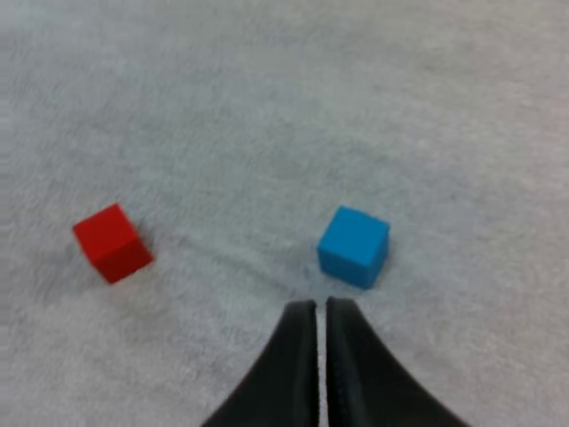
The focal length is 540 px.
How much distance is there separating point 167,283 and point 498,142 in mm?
288

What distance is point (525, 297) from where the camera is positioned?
1.221ft

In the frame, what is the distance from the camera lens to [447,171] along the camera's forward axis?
1.434 feet

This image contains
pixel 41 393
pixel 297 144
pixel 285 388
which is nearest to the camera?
pixel 285 388

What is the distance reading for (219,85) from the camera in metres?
0.52

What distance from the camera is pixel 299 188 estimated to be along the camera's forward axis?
445 mm

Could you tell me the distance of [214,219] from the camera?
438 millimetres

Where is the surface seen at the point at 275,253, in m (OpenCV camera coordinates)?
(-0.012, 0.025, 0.414)

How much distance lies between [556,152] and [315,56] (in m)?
0.23

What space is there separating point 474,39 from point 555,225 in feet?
0.69

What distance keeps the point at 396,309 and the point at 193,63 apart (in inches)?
12.78

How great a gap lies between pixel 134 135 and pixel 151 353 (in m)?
0.21

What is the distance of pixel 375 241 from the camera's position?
0.36 m

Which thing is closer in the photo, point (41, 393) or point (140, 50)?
point (41, 393)

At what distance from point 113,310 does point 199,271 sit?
0.07 m

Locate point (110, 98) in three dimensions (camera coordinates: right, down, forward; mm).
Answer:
(-176, -120, 531)

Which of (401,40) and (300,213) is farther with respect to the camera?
(401,40)

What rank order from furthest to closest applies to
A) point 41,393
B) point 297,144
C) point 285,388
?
1. point 297,144
2. point 41,393
3. point 285,388

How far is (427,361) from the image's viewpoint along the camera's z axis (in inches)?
14.04

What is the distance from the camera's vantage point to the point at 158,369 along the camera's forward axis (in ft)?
1.24

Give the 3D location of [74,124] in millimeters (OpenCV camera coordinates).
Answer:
(-205, -93, 517)

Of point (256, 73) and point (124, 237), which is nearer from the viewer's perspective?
point (124, 237)

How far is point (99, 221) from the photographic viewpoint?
40.5 centimetres
